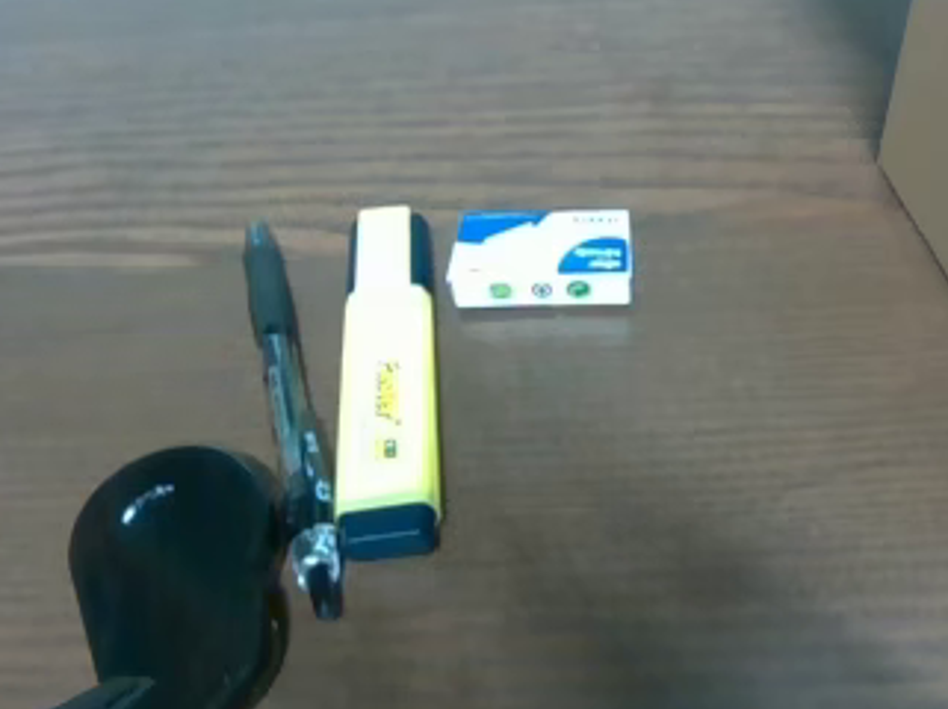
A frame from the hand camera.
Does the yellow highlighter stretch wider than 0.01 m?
yes
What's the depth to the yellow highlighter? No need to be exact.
roughly 0.25 m
